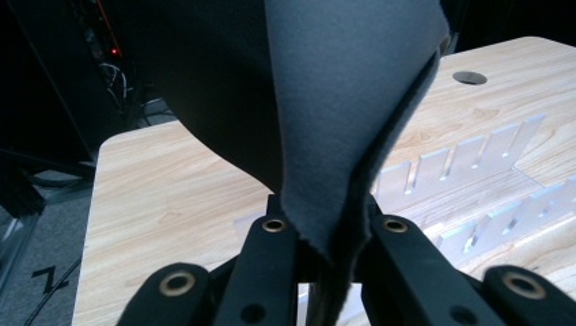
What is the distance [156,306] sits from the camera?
5.3cm

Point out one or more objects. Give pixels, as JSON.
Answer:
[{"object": "folded grey felt sheet", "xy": [353, 107]}]

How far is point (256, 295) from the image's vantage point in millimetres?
55
